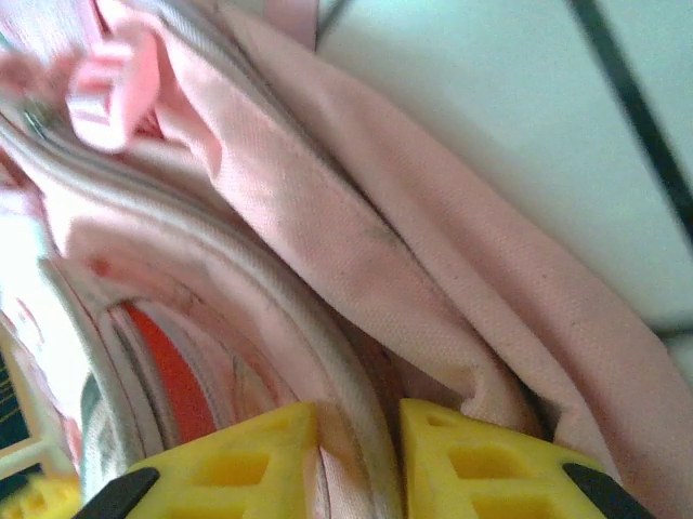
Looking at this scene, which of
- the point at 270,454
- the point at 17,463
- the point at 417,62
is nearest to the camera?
the point at 270,454

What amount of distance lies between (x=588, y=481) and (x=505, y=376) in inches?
0.96

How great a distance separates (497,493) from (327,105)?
0.08 metres

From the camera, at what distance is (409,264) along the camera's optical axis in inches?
3.58

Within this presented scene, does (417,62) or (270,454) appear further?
(417,62)

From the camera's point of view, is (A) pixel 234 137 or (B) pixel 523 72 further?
(A) pixel 234 137

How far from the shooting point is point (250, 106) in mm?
106

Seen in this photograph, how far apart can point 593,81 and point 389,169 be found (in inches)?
1.60

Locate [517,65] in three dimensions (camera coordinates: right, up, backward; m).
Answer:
(0.033, 0.039, -0.082)

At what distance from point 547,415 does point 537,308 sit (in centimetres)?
2.0

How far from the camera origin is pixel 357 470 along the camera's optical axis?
9.0cm

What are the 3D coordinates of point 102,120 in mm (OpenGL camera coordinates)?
(-76, 45, -133)

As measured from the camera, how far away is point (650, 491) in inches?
2.98

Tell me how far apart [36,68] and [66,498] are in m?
0.24

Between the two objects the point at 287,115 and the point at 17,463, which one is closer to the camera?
the point at 287,115

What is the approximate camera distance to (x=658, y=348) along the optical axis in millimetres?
75

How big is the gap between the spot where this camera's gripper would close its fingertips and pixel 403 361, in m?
0.02

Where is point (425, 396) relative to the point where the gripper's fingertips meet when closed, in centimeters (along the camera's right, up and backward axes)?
(1.6, 0.5, -0.3)

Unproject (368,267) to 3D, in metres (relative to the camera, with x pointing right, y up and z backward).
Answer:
(0.005, -0.001, -0.092)

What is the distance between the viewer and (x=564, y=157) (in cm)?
8.0

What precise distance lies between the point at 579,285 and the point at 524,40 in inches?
1.86

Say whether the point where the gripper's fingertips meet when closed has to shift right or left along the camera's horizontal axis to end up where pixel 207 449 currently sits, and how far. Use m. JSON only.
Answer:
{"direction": "left", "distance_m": 0.025}

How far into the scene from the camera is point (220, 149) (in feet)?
0.36

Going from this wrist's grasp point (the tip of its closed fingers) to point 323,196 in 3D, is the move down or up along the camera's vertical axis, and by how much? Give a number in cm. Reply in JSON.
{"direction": "up", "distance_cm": 5.0}

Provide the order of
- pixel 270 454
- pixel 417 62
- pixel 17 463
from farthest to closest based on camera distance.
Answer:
1. pixel 17 463
2. pixel 417 62
3. pixel 270 454

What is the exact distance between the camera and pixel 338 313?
0.10 metres

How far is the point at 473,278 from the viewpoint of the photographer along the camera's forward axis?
3.33 inches
